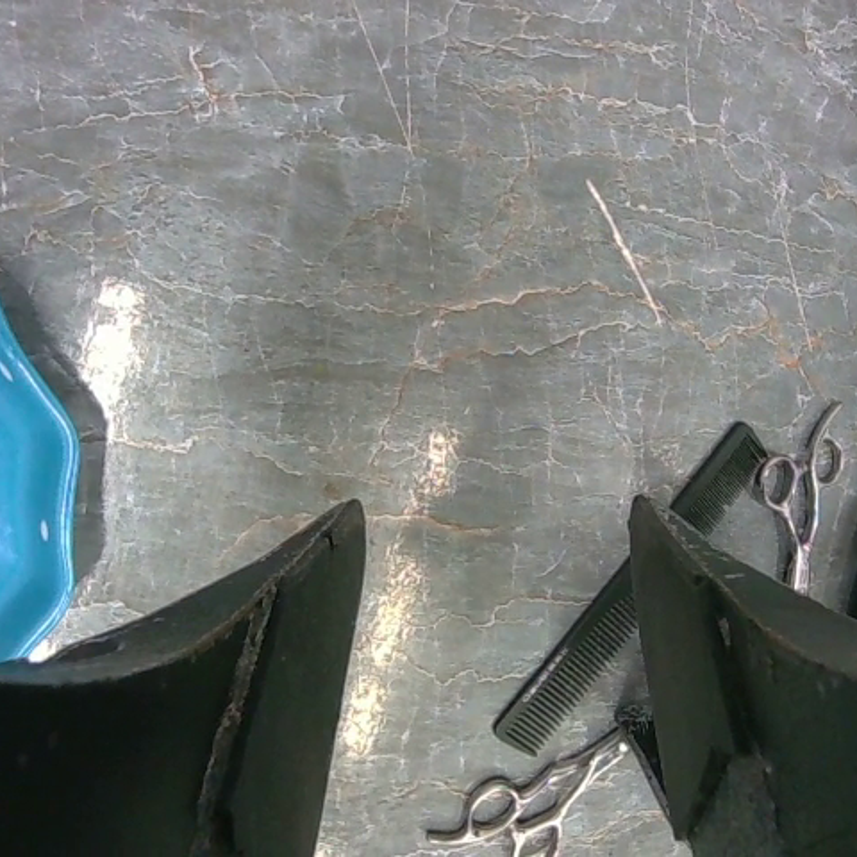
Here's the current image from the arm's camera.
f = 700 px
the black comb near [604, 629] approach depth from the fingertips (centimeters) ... 5
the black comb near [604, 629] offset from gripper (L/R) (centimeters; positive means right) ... +5
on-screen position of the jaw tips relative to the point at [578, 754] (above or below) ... above
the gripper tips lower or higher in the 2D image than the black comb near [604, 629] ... higher
